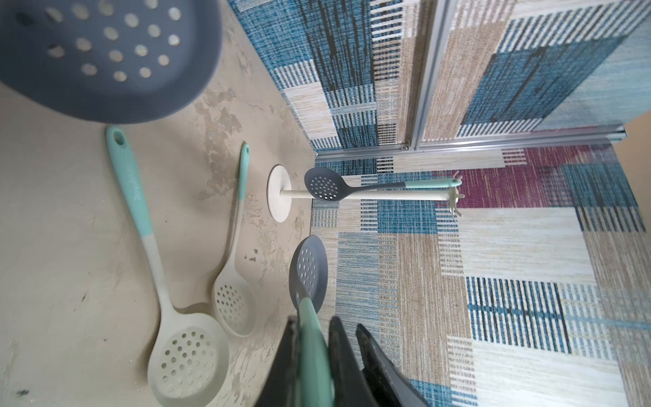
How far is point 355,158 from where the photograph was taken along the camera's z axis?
0.916 m

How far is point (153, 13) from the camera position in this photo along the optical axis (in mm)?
116

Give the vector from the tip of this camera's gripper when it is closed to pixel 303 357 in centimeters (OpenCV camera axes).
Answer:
(-0.4, -0.4, -2.5)

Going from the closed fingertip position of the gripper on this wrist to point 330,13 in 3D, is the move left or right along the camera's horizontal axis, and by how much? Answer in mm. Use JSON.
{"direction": "right", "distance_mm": 32}

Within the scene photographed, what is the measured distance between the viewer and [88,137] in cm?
21.7

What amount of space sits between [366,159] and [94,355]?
0.870 metres

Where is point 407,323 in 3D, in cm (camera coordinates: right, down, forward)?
(28.8, 36.5, 70.6)

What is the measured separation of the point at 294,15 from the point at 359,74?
208 millimetres

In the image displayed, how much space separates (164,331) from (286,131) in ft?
1.684

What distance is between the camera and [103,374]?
22.5 centimetres

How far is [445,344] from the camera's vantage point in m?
0.660

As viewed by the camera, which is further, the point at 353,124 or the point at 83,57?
the point at 353,124

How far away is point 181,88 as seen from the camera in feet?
0.478

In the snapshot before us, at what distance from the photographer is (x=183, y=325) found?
30.2 centimetres

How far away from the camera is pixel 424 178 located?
0.825 m

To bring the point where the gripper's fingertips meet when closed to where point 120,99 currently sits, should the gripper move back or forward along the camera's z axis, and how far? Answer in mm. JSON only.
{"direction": "forward", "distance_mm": 34}

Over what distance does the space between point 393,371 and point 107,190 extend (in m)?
0.300

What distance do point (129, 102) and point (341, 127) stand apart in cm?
73.0

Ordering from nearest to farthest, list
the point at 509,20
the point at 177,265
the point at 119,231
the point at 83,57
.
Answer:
the point at 83,57 → the point at 119,231 → the point at 177,265 → the point at 509,20

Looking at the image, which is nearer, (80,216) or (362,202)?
(80,216)

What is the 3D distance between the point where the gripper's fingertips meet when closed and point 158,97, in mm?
152

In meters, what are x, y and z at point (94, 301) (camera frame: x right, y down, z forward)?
(-0.212, 0.094, 0.219)

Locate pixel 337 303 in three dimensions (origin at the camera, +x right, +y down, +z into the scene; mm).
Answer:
(77, 343, 790)

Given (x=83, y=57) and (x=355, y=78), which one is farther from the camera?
(x=355, y=78)

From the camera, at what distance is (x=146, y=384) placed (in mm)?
264

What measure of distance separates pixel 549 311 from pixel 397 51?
74.4cm

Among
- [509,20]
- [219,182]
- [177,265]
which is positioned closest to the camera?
[177,265]
